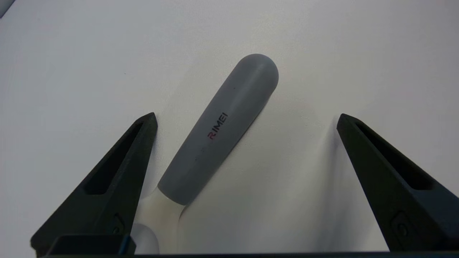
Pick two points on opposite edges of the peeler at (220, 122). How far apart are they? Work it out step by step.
Physical size: about 10.9 cm
Opposite edges: (154, 232), (262, 55)
Apparent size = sqrt((262 - 154)^2 + (232 - 55)^2) = 207 px
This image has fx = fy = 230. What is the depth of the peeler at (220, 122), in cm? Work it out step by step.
Distance = focal length * physical size / apparent size = 230 * 10.9 / 207 = 12.1 cm
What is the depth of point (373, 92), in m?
0.145
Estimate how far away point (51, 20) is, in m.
0.140
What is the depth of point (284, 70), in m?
0.144
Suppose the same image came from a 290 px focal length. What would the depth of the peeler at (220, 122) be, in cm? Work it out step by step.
Distance = focal length * physical size / apparent size = 290 * 10.9 / 207 = 15.3 cm
